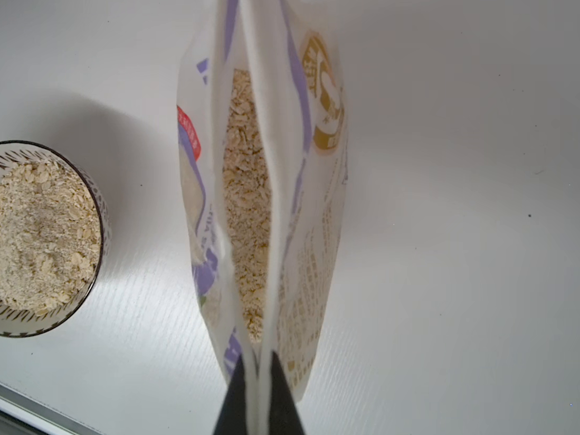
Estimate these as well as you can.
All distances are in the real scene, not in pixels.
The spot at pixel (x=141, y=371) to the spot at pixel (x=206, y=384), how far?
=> Close to 5.1 centimetres.
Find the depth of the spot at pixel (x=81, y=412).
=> Somewhere near 28.6 centimetres.
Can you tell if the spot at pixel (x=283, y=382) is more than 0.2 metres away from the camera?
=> no
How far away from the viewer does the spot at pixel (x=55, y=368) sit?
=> Looks like 28.1 centimetres.
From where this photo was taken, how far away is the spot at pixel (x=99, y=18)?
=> I'd say 25.1 centimetres.
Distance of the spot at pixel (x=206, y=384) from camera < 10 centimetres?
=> no
